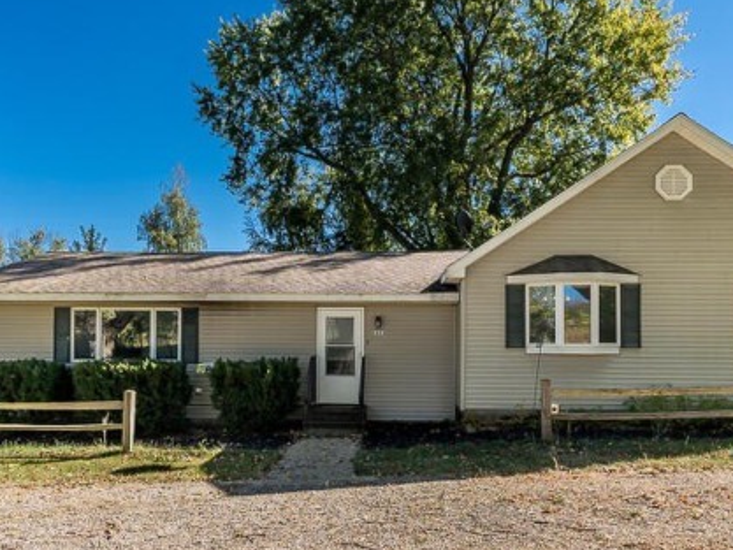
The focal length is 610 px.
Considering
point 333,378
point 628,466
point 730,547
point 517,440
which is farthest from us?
point 333,378

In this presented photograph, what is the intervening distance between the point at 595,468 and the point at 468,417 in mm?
3859

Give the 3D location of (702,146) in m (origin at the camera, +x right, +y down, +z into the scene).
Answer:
(6.73, -2.51, 12.51)

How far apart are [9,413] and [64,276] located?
3.37 metres

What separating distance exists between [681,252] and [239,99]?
19490mm

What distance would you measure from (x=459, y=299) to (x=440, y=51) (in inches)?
627

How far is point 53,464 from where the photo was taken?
9.07 meters

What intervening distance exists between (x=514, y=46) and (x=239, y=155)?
1208 centimetres

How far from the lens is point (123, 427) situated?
9907 mm

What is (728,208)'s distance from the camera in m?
12.4

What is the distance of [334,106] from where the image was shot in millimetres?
25842

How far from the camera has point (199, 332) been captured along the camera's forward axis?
13.2 meters

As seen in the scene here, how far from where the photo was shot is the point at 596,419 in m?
10.6

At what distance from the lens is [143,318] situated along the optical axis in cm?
1320

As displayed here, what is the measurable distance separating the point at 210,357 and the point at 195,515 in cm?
690

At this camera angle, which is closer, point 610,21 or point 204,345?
point 204,345

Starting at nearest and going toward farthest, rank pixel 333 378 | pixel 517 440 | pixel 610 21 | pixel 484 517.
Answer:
pixel 484 517
pixel 517 440
pixel 333 378
pixel 610 21

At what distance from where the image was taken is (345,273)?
1460 centimetres

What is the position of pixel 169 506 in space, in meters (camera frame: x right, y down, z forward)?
(-2.25, 2.67, 6.79)

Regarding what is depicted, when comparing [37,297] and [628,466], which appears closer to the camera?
[628,466]

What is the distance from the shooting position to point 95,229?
27797mm

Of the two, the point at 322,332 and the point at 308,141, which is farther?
the point at 308,141

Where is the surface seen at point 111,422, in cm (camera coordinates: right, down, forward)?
(-495, 290, 1168)
